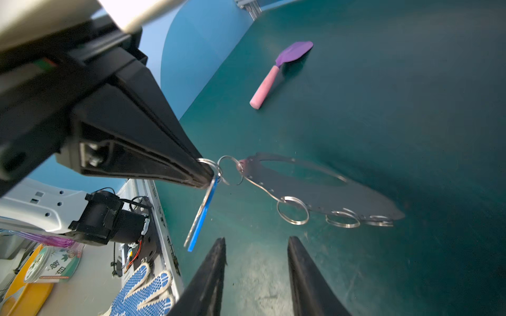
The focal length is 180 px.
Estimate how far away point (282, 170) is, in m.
0.294
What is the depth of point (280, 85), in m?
0.412
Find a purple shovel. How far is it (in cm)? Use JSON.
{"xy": [299, 47], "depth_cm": 42.2}
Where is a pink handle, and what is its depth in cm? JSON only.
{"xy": [257, 100], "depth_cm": 40.1}
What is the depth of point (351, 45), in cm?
34.7
